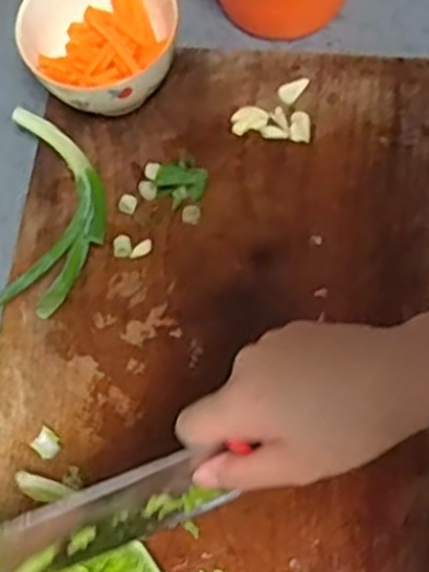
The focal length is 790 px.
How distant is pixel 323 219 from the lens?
0.586 metres

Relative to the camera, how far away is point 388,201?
1.935 ft

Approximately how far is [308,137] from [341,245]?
0.303 ft

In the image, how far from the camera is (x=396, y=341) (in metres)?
0.362

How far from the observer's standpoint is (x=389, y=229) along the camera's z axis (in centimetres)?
58.0

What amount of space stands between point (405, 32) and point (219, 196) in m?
0.232

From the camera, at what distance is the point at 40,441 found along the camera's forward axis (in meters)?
0.526

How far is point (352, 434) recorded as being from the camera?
34.5cm

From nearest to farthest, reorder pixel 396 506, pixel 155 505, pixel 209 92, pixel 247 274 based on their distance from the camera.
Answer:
pixel 155 505
pixel 396 506
pixel 247 274
pixel 209 92

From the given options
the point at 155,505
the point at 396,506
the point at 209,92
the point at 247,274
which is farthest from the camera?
the point at 209,92

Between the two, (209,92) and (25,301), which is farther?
(209,92)

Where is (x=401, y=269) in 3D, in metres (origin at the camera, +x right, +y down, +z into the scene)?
(0.132, -0.010, 0.562)

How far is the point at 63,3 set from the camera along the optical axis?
62.4cm

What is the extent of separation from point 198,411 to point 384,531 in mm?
199

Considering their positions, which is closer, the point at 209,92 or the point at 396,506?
the point at 396,506

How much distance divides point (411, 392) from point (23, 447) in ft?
0.970

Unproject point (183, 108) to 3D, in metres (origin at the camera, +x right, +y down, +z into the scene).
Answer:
(-0.023, -0.134, 0.638)

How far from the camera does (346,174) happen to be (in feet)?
1.966

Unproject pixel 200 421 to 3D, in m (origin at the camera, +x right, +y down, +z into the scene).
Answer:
(-0.007, 0.064, 0.364)

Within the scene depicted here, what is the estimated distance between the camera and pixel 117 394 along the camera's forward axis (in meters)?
0.546

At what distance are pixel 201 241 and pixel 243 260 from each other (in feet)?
0.116

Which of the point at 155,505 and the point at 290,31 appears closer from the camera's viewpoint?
the point at 155,505

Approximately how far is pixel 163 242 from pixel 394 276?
0.169m
